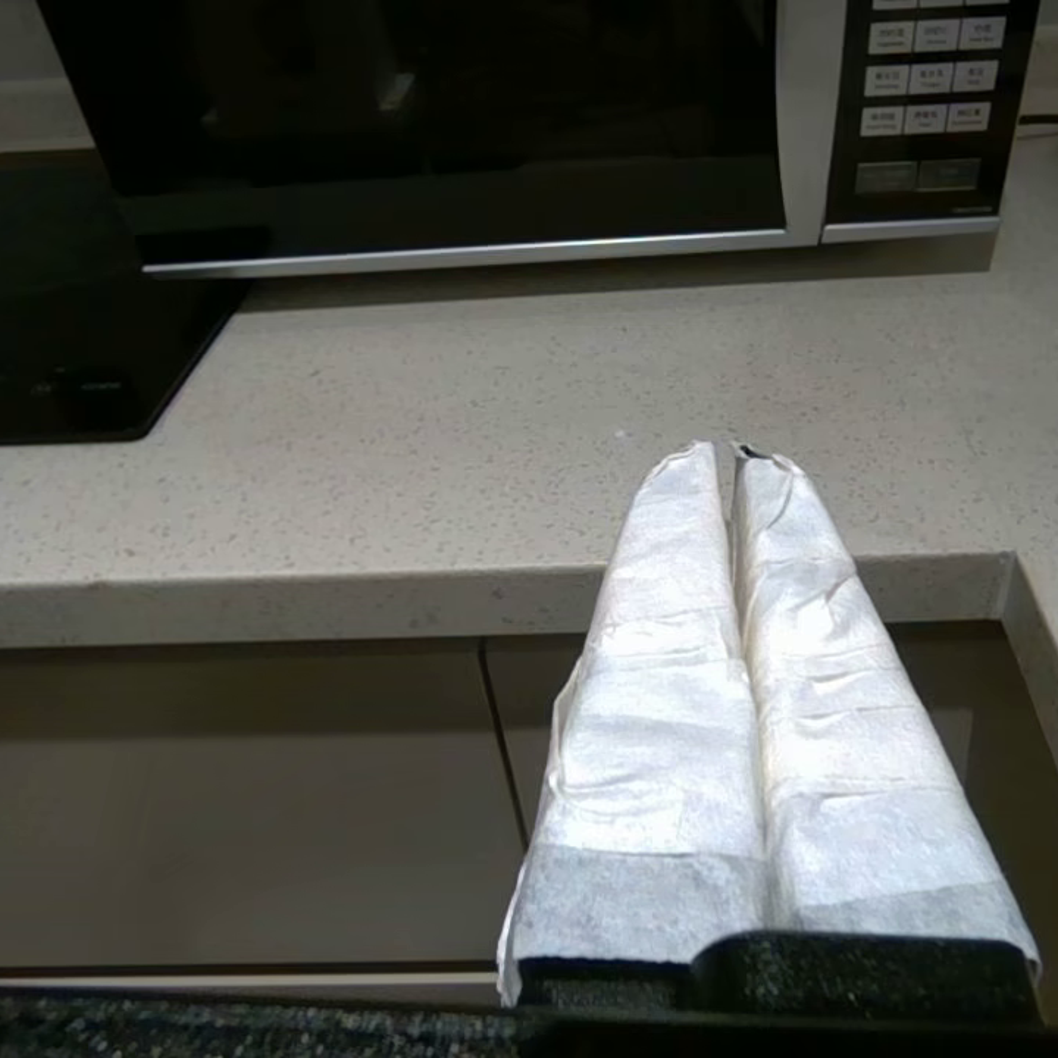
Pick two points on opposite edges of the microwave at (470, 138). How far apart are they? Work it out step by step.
Physical size ≈ 47.8 cm
Endpoints: (93, 138), (1011, 138)
Apparent size = 1011 − 93 = 918 px
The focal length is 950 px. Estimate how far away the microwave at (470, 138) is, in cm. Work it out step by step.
Depth = focal length × physical size / apparent size = 950 × 47.8 / 918 = 49.5 cm
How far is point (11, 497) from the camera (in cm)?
43.8
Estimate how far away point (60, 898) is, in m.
0.60
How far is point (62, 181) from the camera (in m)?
0.74
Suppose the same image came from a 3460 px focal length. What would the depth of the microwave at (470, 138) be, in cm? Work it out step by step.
Depth = focal length × physical size / apparent size = 3460 × 47.8 / 918 = 180.2 cm
